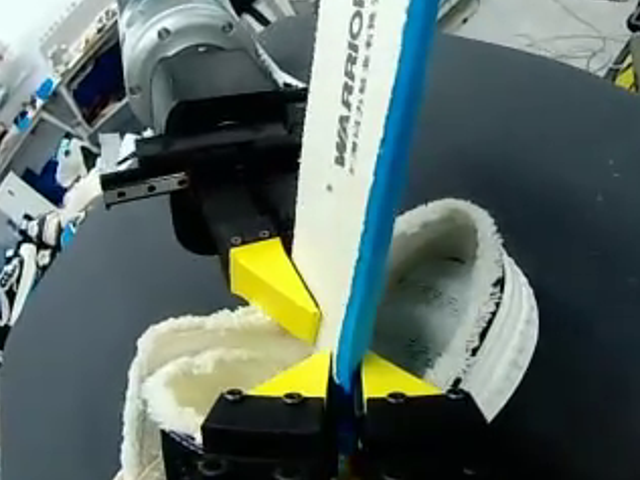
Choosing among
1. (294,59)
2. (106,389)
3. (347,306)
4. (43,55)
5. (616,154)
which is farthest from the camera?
(43,55)

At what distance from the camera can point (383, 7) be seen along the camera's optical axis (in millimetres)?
77

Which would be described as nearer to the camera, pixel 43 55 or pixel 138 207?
pixel 138 207

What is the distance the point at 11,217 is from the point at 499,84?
12.209 ft

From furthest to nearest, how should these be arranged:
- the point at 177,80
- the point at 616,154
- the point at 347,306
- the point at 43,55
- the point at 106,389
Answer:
the point at 43,55 → the point at 106,389 → the point at 177,80 → the point at 616,154 → the point at 347,306

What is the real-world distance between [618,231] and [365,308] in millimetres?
132

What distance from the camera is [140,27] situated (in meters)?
0.250

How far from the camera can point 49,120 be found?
3390mm

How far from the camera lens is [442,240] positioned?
15.7cm

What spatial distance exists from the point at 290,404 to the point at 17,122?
4.694 metres

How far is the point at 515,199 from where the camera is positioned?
19.4 cm

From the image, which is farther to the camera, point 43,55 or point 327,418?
point 43,55

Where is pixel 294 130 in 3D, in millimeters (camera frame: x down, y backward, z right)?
(-54, -208, -13)

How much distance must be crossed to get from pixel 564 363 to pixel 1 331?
383.6 centimetres

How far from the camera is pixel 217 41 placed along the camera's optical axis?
24.8cm

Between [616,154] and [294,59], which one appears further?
[294,59]

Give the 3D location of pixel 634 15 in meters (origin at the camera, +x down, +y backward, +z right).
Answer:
(-0.466, -0.633, 0.669)

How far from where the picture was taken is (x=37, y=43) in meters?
3.252

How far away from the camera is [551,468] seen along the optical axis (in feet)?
0.417

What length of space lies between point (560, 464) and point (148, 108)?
0.985 feet

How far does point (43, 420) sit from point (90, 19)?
166.36 inches

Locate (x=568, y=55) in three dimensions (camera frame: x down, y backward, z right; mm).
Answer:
(-605, -1161, 828)

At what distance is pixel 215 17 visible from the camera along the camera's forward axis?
251 millimetres
